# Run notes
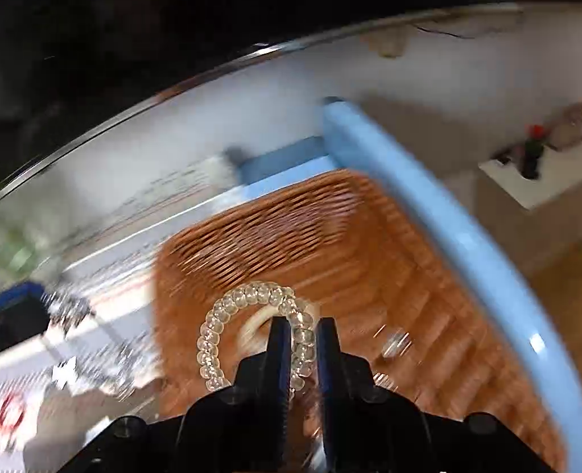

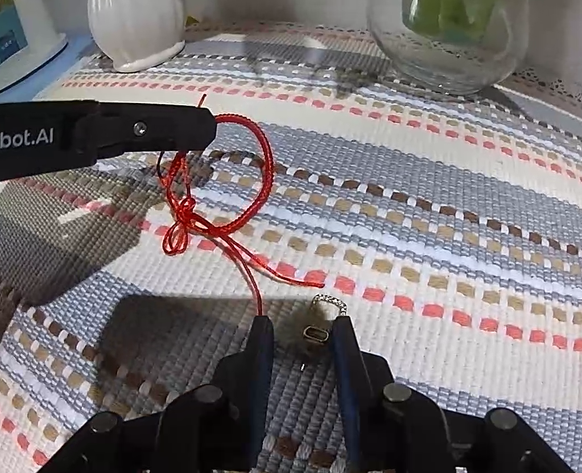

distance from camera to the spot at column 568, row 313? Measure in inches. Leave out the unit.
4.9
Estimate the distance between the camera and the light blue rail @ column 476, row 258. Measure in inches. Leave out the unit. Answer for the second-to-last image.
7.4
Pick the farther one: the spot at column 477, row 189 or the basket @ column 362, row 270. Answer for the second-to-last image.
spot at column 477, row 189
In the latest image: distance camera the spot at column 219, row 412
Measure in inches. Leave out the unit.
2.8
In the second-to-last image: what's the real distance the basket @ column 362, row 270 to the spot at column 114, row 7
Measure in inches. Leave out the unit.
12.0
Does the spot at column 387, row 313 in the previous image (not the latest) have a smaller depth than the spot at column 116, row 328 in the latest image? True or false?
false
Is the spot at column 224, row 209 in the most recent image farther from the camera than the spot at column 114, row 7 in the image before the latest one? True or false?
false
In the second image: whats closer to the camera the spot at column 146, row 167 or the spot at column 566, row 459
spot at column 566, row 459
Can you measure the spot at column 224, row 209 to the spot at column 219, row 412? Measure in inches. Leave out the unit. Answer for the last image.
4.5
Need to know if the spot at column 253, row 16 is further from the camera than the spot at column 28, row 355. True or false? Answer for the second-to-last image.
false
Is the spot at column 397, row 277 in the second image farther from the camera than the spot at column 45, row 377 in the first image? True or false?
false
